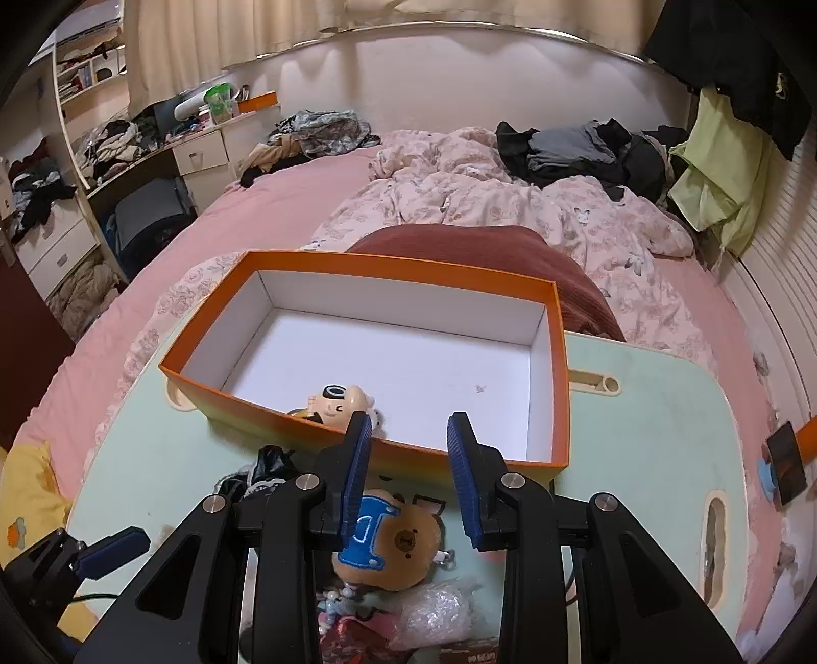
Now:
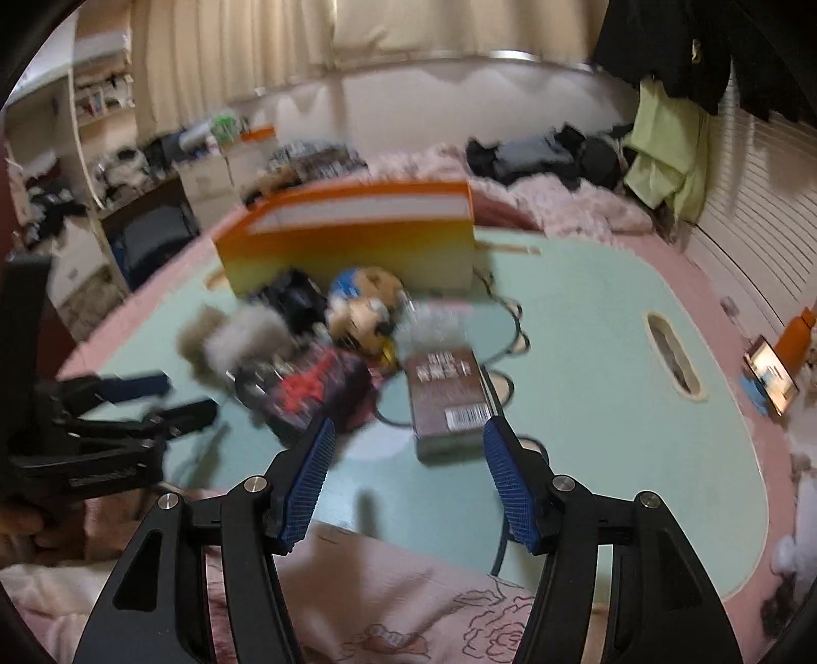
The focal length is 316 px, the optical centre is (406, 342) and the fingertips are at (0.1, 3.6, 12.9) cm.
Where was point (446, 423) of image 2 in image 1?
out of view
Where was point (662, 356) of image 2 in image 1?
[706, 558]
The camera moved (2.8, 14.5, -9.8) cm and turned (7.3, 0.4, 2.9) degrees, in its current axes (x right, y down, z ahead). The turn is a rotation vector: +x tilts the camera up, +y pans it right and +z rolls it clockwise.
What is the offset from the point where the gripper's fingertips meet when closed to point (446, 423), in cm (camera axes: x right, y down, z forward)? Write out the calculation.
In image 1: out of view, so can't triangulate
Depth ≈ 14.2 cm
Right of the camera = (x - centre x) · depth / focal length = (446 - 406) · 14.2 / 316 = 1.8 cm
Down from the camera = (y - centre y) · depth / focal length = (423 - 342) · 14.2 / 316 = 3.6 cm
From the fingertips = (right, down, depth) - fingertips = (1.8, 3.6, 14.2) - (0.1, 3.6, 12.9) = (1.7, 0.0, 1.3) cm
Between the fingers? maybe
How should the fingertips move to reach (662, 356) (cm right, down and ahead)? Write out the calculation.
In image 1: (706, 558)
Lens distortion: too large to triangulate
Depth ≈ 18.1 cm
Right of the camera ≈ 19.5 cm
Down from the camera ≈ 1.1 cm
From the fingertips = (right, down, depth) - fingertips = (19.5, 1.1, 18.1) - (0.1, 3.6, 12.9) = (19.4, -2.5, 5.2) cm
Between the fingers? no
